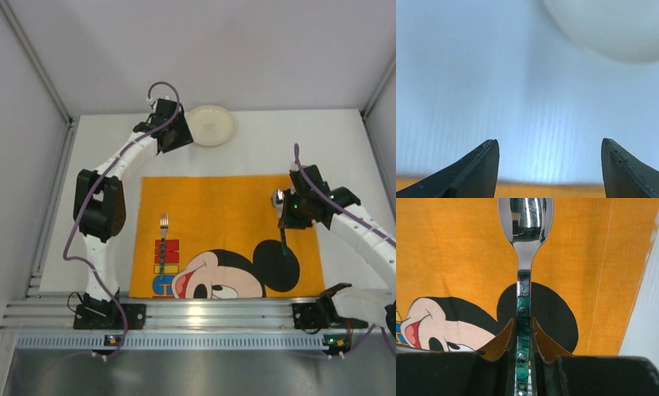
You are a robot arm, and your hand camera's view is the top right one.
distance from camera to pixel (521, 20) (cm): 25
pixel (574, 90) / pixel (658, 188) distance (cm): 19
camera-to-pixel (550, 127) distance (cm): 26
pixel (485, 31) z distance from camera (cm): 24
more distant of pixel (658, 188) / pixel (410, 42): pixel (410, 42)
